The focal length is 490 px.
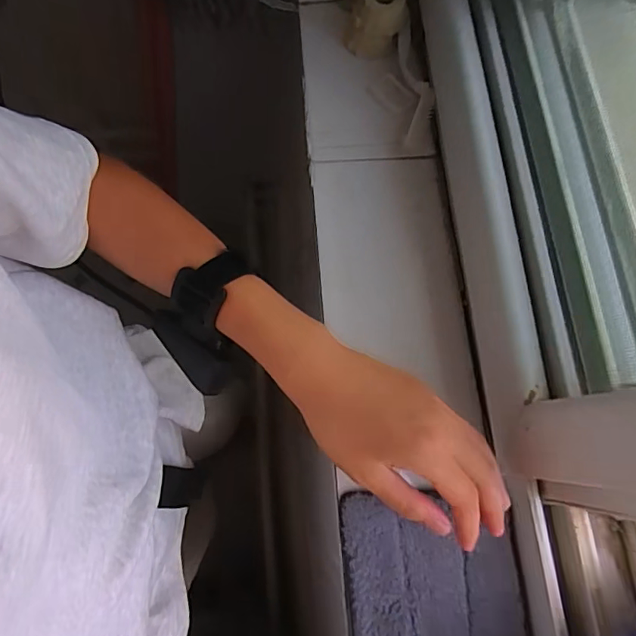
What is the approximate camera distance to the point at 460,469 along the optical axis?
277 mm

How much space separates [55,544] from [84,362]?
13.8 centimetres

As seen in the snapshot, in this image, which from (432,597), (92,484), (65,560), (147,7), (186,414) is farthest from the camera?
(147,7)

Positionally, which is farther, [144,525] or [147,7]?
[147,7]

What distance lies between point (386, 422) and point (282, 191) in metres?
0.962

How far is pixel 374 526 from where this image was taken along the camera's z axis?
0.348 m

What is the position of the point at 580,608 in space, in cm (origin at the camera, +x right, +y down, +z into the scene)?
(14.8, 16.8, 32.8)

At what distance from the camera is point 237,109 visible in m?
1.011

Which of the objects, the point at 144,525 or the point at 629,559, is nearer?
the point at 144,525

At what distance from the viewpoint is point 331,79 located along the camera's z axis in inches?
17.39

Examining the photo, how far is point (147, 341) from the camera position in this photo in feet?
1.428

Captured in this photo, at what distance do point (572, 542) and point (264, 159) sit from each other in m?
0.959

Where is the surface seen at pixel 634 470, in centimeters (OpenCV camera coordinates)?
(13.4, 6.5, 24.5)

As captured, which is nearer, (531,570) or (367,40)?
(531,570)

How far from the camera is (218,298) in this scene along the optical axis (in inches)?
11.74

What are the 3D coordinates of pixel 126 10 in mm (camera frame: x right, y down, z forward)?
(-329, -527, 764)

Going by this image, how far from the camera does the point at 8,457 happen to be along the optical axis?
0.181 m

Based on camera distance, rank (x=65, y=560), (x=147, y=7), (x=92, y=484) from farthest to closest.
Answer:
1. (x=147, y=7)
2. (x=92, y=484)
3. (x=65, y=560)

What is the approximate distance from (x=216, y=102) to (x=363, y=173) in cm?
70.0

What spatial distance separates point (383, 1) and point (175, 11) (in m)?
0.513

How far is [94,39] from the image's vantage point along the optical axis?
2.688 feet

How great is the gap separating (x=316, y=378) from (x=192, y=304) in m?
0.089

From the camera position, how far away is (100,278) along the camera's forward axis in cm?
37.5
